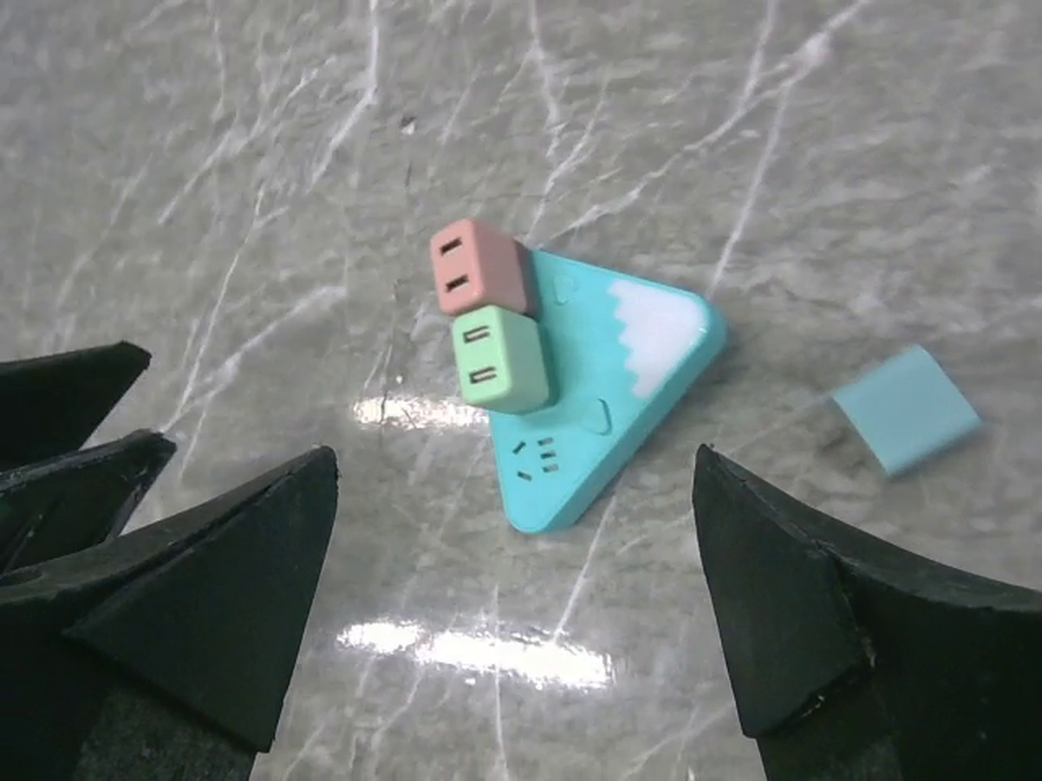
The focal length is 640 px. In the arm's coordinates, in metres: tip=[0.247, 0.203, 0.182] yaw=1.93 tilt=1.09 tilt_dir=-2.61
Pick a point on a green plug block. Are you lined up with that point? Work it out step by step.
Green plug block: at (497, 342)
Going straight down, the gripper lands at: (638, 487)
Gap right in the image ≈ -0.043 m
Gap up in the image ≈ 0.057 m
Image right, in the arm's axes = (cos(yaw), sin(yaw)) = (cos(1.93), sin(1.93)) = (-0.352, 0.936)
Image up, in the arm's axes = (-sin(yaw), cos(yaw)) = (-0.936, -0.352)
Move = gap right × image right + gap up × image up = -0.043 × (-0.352, 0.936) + 0.057 × (-0.936, -0.352) = (-0.038, -0.060) m
Target = tip + move = (0.247, 0.203) + (-0.038, -0.060) = (0.209, 0.143) m
Distance to move = √((-0.038)² + (-0.060)²) = 0.071 m
Lined up (within 0.02 m)? 0.071 ≥ 0.02, so no
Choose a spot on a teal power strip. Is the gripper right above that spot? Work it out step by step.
Teal power strip: at (627, 340)
Going straight down, the gripper lands at: (638, 487)
Gap right in the image ≈ 0.003 m
Gap up in the image ≈ 0.063 m
Image right, in the arm's axes = (cos(yaw), sin(yaw)) = (cos(1.93), sin(1.93)) = (-0.352, 0.936)
Image up, in the arm's axes = (-sin(yaw), cos(yaw)) = (-0.936, -0.352)
Move = gap right × image right + gap up × image up = 0.003 × (-0.352, 0.936) + 0.063 × (-0.936, -0.352) = (-0.060, -0.019) m
Target = tip + move = (0.247, 0.203) + (-0.060, -0.019) = (0.187, 0.184) m
Distance to move = √((-0.060)² + (-0.019)²) = 0.063 m
Lined up (within 0.02 m)? 0.063 ≥ 0.02, so no
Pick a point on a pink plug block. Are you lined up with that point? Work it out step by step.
Pink plug block: at (479, 264)
Going straight down, the gripper lands at: (638, 487)
Gap right in the image ≈ -0.053 m
Gap up in the image ≈ 0.092 m
Image right, in the arm's axes = (cos(yaw), sin(yaw)) = (cos(1.93), sin(1.93)) = (-0.352, 0.936)
Image up, in the arm's axes = (-sin(yaw), cos(yaw)) = (-0.936, -0.352)
Move = gap right × image right + gap up × image up = -0.053 × (-0.352, 0.936) + 0.092 × (-0.936, -0.352) = (-0.067, -0.082) m
Target = tip + move = (0.247, 0.203) + (-0.067, -0.082) = (0.180, 0.121) m
Distance to move = √((-0.067)² + (-0.082)²) = 0.106 m
Lined up (within 0.02 m)? 0.106 ≥ 0.02, so no
